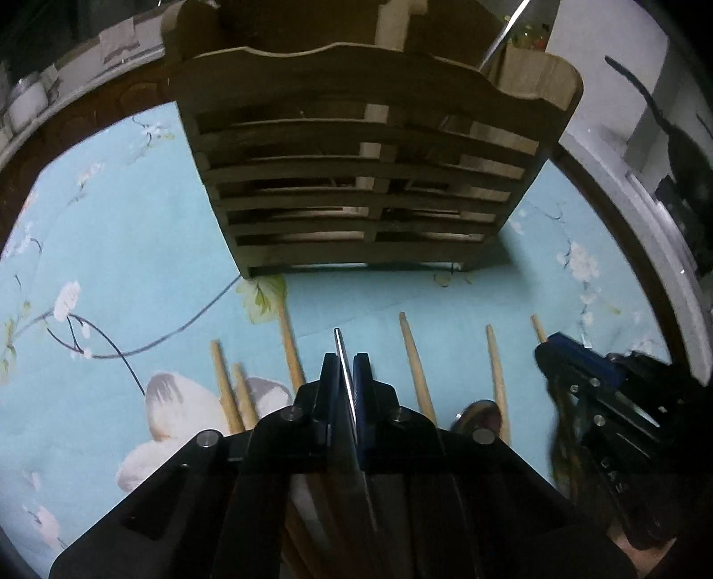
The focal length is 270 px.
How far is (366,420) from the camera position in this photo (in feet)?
0.245

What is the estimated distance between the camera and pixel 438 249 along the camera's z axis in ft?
0.472

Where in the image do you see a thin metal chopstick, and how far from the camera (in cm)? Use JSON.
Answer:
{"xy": [340, 343], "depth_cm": 13.1}

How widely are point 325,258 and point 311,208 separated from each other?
1.32 inches

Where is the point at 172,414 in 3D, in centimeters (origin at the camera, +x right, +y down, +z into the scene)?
(-8.3, 5.9, 10.6)

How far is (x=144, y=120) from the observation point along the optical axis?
0.836ft

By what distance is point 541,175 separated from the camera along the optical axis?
25.2cm

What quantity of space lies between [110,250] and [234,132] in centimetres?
15.7

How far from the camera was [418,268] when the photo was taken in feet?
0.525

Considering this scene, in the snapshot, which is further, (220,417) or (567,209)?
(567,209)

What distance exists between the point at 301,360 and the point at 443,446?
3.18 inches

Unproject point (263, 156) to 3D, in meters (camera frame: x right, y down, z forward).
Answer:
(-0.028, -0.048, 0.086)

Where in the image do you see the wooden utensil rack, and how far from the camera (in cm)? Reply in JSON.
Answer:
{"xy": [357, 178], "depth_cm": 9.9}

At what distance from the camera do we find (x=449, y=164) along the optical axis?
9.5 centimetres

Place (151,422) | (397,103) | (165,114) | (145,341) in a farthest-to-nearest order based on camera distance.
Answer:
(165,114)
(145,341)
(151,422)
(397,103)

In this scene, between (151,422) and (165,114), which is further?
(165,114)

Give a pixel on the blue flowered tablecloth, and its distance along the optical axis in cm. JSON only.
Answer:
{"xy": [125, 232], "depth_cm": 15.7}

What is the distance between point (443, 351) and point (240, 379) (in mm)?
102

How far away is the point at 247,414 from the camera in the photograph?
0.368 feet

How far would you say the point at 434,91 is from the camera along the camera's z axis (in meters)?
0.066
